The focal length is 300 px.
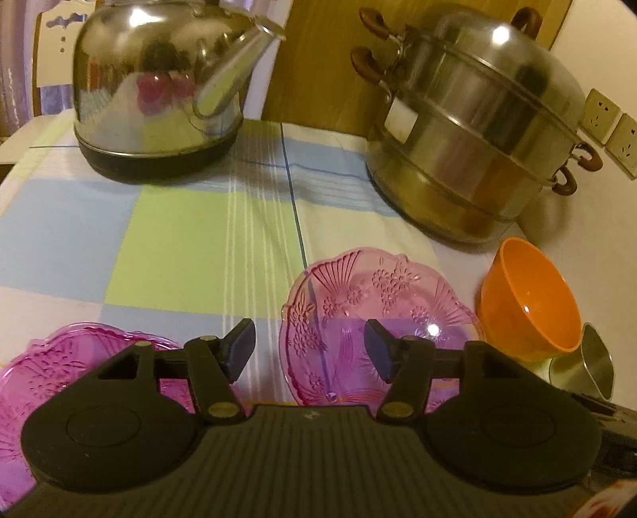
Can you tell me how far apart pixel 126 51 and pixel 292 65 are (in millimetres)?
269

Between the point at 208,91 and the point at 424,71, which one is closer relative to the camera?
the point at 208,91

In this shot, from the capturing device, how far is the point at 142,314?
0.657 ft

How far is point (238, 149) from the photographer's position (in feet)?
1.238

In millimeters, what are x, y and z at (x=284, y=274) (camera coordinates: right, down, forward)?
(-23, 20, 268)

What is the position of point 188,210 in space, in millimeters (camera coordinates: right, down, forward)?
(-123, -42, 281)

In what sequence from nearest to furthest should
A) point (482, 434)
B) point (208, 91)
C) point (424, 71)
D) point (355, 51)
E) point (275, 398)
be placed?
point (482, 434) → point (275, 398) → point (208, 91) → point (424, 71) → point (355, 51)

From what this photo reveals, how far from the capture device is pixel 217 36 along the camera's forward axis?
0.695 ft

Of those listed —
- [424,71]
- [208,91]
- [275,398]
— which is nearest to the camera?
[275,398]

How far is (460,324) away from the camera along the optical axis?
0.791 ft

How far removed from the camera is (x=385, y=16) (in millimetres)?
335

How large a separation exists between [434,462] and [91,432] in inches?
2.77

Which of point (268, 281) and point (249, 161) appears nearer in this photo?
point (268, 281)

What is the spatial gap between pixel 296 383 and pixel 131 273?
163 millimetres

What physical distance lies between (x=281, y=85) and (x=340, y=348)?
394 millimetres

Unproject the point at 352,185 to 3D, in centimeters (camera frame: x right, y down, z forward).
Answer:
(5.7, -9.1, 39.2)

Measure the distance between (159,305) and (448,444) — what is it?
0.723 feet

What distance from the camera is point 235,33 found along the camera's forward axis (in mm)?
219

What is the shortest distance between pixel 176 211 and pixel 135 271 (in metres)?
0.081

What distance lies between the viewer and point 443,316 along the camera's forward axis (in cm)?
25.3

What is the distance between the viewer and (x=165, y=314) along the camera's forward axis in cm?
20.7

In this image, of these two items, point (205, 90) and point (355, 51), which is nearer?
point (205, 90)

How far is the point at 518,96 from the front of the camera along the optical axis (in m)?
0.212
